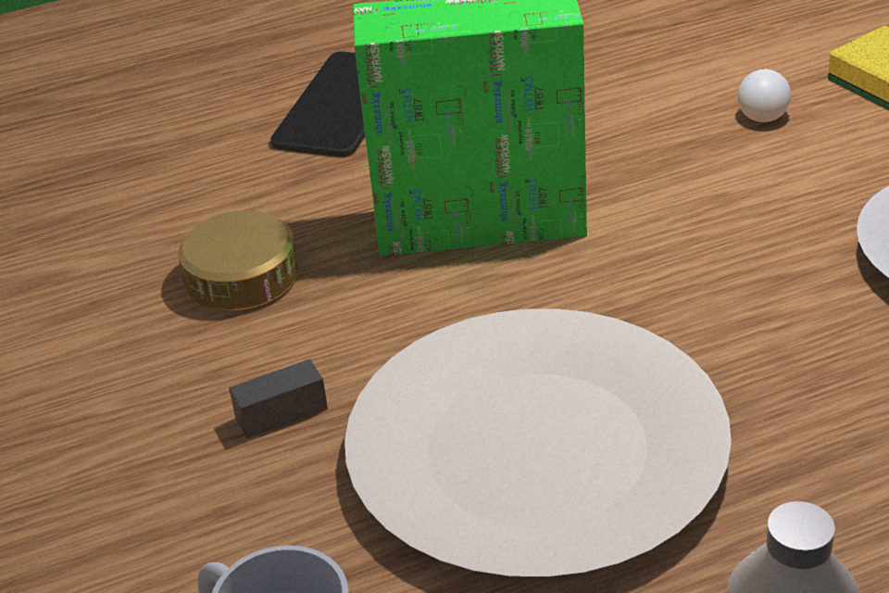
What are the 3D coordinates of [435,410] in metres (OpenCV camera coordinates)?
(-0.006, 0.074, 1.006)

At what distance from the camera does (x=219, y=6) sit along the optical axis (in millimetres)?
1488

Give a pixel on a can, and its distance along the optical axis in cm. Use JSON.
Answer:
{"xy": [238, 260], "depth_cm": 110.1}

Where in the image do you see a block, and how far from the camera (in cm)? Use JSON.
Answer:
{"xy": [278, 397], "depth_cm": 99.8}

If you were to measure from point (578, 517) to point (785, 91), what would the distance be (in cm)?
47.2

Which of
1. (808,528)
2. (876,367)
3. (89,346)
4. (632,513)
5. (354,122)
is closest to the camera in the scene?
(808,528)

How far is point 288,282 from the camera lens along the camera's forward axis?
1.119m

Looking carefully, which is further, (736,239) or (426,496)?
(736,239)

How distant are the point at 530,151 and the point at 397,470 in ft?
0.896

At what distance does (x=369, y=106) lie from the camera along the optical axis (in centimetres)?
107.0

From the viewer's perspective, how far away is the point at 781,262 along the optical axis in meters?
1.112

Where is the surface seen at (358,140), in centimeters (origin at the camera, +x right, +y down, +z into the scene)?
(-7.1, -12.9, 127.0)

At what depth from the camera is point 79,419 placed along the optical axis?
103.2 centimetres

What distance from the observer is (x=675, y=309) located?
107.8 cm

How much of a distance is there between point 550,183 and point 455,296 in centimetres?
10.9

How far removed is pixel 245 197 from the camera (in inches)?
48.28

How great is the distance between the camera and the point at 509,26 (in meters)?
1.045

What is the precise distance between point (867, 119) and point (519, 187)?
32.5 cm

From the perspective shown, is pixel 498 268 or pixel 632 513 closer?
pixel 632 513
